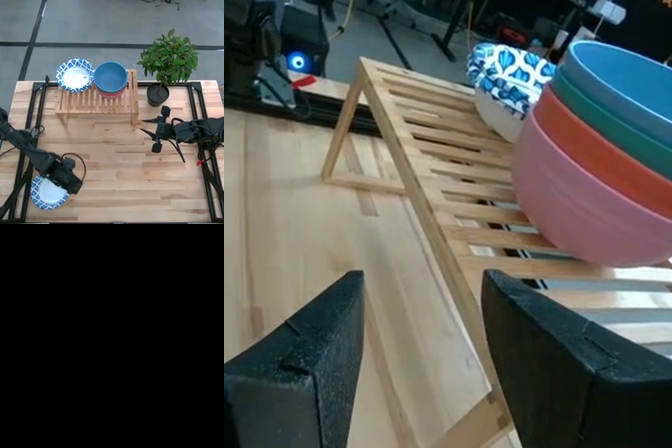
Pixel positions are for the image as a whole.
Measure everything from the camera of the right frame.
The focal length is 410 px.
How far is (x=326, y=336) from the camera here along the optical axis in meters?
0.067

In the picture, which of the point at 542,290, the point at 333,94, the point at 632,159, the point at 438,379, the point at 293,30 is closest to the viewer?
the point at 632,159

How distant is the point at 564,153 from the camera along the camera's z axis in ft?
0.878

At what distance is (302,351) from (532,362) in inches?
1.76

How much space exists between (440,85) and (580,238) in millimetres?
293

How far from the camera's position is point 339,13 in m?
4.167

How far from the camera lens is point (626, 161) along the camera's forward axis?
24.5cm

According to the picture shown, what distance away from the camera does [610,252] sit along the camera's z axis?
0.943 ft

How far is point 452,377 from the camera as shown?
1.322 feet

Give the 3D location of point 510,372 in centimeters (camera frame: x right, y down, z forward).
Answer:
(1.3, 3.2, 9.2)

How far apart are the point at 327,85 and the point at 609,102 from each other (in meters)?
0.636

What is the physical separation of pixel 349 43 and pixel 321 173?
3524 mm

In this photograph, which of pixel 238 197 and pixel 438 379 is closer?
pixel 438 379

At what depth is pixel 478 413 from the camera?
0.760 feet

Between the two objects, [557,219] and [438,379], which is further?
[438,379]

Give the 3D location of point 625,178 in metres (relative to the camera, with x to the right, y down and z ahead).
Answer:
(0.100, -0.026, 0.250)

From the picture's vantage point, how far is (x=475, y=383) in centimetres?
41.1
